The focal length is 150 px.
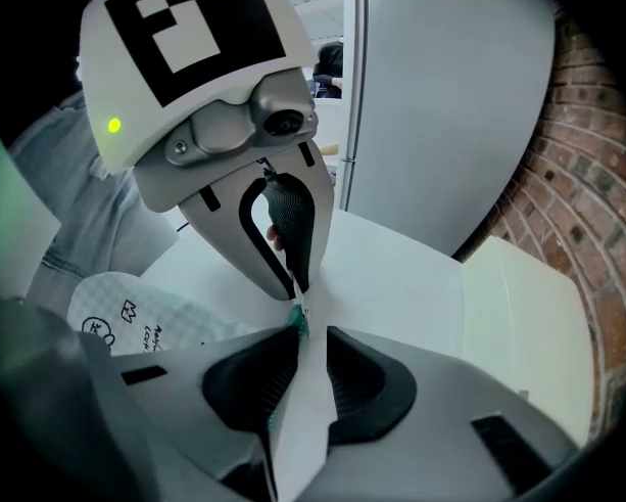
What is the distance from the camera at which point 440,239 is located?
0.515 meters

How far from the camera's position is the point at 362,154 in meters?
0.479

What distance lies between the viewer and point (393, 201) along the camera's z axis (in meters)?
0.537

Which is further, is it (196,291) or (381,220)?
(381,220)

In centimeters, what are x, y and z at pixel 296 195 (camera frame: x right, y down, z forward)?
(-1.3, -4.4, 11.9)

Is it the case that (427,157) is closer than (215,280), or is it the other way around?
(215,280)

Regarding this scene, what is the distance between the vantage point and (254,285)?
14.4 cm

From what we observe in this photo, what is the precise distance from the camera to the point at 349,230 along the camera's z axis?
196mm

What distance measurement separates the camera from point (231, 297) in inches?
5.31

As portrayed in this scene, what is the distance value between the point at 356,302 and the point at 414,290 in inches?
2.47

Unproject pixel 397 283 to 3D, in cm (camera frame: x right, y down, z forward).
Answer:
(8.7, 3.3, 14.4)

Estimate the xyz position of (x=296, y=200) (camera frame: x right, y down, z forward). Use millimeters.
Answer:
(-13, -41, 121)

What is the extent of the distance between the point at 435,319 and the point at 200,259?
26.6cm

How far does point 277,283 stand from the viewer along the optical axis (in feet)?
0.397

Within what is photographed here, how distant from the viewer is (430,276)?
14.7cm

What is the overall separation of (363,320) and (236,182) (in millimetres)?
145

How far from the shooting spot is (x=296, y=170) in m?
0.107

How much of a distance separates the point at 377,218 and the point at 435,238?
0.257 m

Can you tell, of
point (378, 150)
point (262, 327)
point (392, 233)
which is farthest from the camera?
point (378, 150)

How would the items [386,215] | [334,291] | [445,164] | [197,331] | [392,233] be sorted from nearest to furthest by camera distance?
[197,331]
[334,291]
[392,233]
[445,164]
[386,215]

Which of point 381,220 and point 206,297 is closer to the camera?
point 206,297

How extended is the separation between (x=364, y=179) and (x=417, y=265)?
1.602 ft
